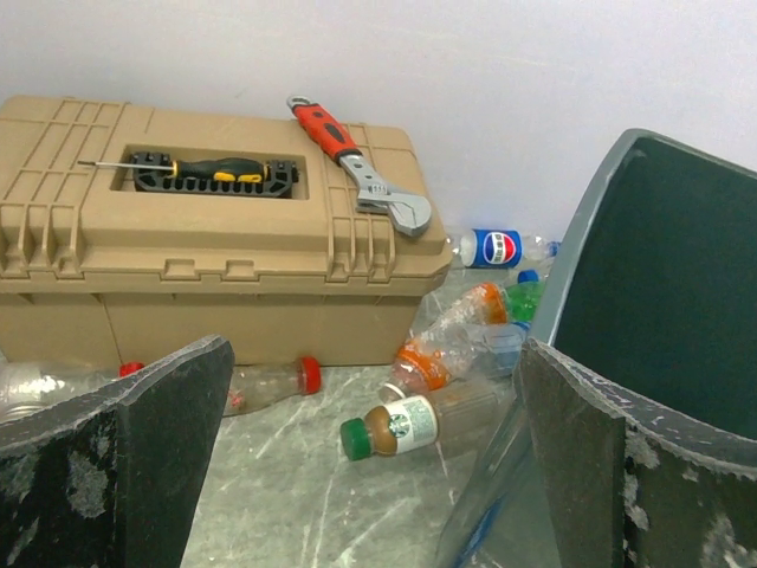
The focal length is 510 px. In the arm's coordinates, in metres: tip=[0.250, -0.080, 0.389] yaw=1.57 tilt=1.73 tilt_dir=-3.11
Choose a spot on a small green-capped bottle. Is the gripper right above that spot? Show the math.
Small green-capped bottle: pixel (406, 430)
Going straight down, the gripper lands at: (316, 564)
Error right in the image ≈ 0.084 m
Error up in the image ≈ 0.186 m
Image right, in the arm's axes = (cos(yaw), sin(yaw)) = (cos(1.57), sin(1.57)) = (0.001, 1.000)
Image up, in the arm's axes = (-sin(yaw), cos(yaw)) = (-1.000, 0.001)
Move = error right * image right + error up * image up = 0.084 * (0.001, 1.000) + 0.186 * (-1.000, 0.001) = (-0.186, 0.084) m
Goal = tip + move = (0.250, -0.080) + (-0.186, 0.084) = (0.064, 0.004) m
Length of the move = sqrt((-0.186)^2 + 0.084^2) = 0.204 m
Lined up (within 0.02 m)? 0.204 >= 0.02, so no
